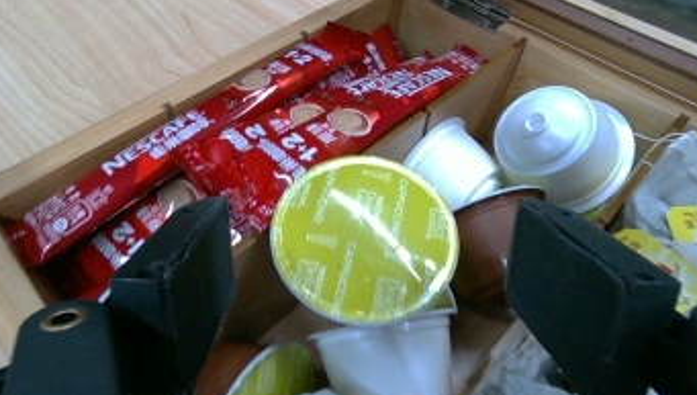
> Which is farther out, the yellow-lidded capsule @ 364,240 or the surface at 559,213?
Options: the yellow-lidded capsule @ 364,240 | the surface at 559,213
the yellow-lidded capsule @ 364,240
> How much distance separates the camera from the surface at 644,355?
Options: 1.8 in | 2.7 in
2.7 in
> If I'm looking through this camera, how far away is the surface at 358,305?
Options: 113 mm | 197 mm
113 mm
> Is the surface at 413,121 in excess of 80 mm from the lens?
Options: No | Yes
Yes
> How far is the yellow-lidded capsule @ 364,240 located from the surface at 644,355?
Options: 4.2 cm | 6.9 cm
6.9 cm
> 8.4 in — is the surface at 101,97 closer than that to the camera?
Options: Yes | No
No
